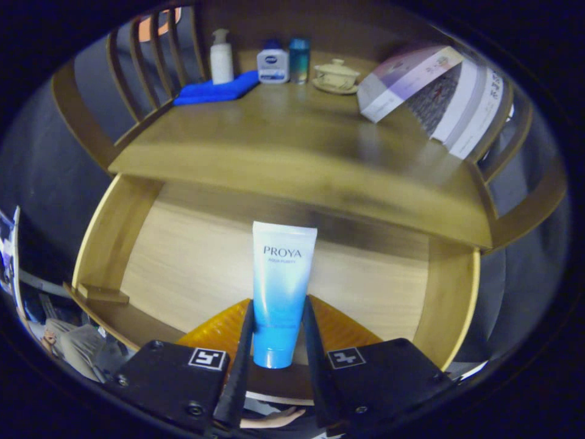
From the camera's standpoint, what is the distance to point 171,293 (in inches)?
8.68

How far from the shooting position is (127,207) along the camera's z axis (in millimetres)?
230

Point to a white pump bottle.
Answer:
(221, 58)

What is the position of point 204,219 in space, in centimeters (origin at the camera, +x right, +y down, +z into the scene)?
(-13.4, -0.1, 27.9)

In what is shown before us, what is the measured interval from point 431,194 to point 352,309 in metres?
0.183

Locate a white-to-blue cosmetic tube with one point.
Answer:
[279,292]

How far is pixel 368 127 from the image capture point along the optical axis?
0.719ft

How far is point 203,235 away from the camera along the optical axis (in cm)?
26.7

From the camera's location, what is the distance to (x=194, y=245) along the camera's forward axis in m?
0.260

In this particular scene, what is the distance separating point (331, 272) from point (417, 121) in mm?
326

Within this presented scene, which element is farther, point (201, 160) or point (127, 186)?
point (127, 186)

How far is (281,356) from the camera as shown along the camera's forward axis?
0.348 ft

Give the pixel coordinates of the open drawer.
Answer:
[105, 244]

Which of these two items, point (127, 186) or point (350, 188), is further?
point (127, 186)

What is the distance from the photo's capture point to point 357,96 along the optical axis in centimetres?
26.0

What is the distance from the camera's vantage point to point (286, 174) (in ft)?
0.575

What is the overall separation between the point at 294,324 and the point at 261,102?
33.1 centimetres

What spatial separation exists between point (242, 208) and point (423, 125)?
0.335 m

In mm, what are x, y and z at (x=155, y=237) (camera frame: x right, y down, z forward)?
(-223, 33, 263)

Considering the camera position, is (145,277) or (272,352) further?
(145,277)

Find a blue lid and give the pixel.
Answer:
(273, 46)

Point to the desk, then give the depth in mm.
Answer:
(300,146), 195 mm

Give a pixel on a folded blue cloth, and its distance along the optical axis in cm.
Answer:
(219, 90), 25.0 cm
